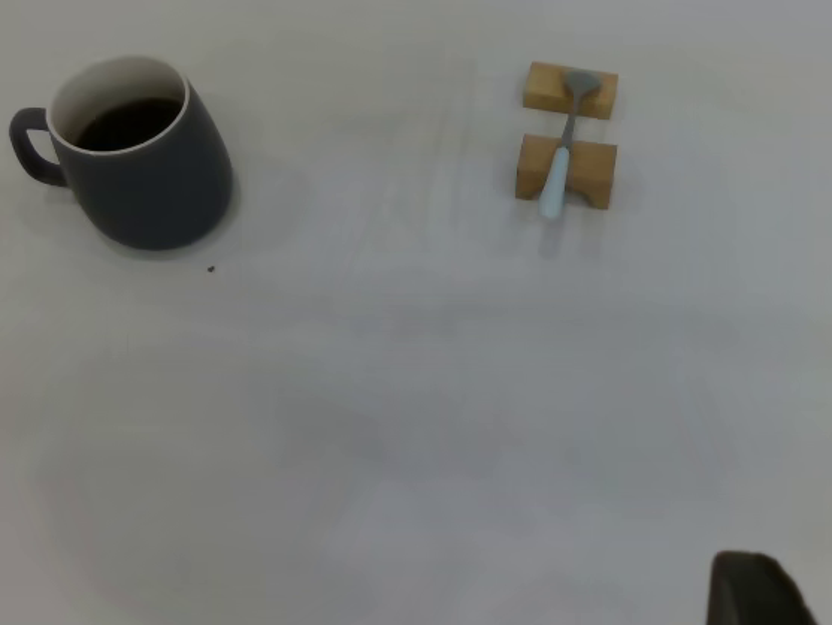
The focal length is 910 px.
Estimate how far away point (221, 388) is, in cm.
52.0
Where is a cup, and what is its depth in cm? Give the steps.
Position in the image: (150, 172)
Edges: (75, 197), (207, 112)
Size in pixels = sqrt((207 - 75)**2 + (197 - 112)**2) = 157 px
True size ~ 9.0 cm
Distance from the camera = focal length * true size / size in pixels = 910 * 9.0 / 157 = 52.2 cm
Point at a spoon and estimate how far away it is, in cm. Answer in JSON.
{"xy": [560, 166], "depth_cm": 56.4}
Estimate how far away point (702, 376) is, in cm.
52.4
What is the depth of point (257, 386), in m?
0.521
